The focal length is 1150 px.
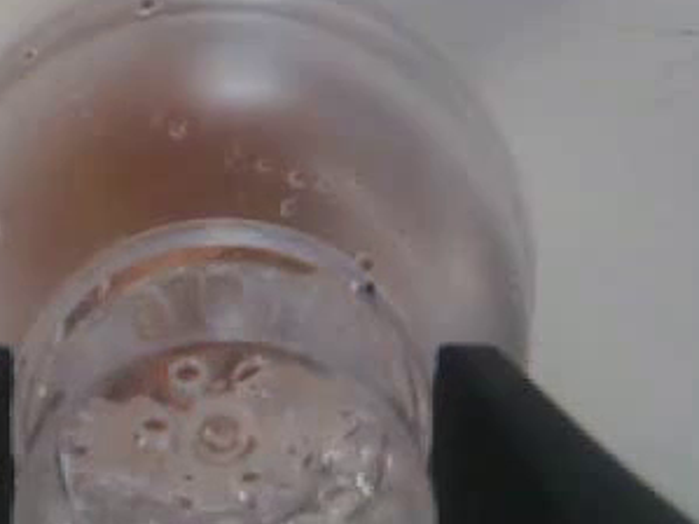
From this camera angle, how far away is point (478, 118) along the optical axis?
33.4 cm

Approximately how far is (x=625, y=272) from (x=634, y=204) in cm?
2.0

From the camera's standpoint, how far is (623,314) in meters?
0.353

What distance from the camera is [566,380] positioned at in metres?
0.352

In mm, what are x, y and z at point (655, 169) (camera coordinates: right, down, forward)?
(88, -28, 349)

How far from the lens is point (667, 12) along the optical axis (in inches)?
13.51

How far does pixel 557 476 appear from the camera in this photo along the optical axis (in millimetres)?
95

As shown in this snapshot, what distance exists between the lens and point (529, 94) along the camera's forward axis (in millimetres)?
338

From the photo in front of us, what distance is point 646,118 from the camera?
0.346 m

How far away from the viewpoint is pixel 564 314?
34.9 cm

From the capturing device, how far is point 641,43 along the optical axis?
0.343 metres

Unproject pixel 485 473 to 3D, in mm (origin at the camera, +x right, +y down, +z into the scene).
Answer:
(11, 18, 106)

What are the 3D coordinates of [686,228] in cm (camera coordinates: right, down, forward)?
(9.7, -1.1, 35.3)
